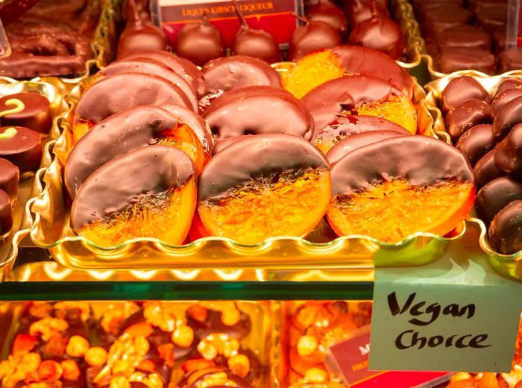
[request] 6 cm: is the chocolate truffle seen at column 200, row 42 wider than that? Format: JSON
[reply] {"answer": false}
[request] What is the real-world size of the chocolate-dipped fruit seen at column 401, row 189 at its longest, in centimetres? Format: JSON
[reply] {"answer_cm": 6.6}
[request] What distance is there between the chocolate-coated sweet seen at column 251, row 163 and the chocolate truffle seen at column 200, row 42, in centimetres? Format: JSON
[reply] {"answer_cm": 21.2}
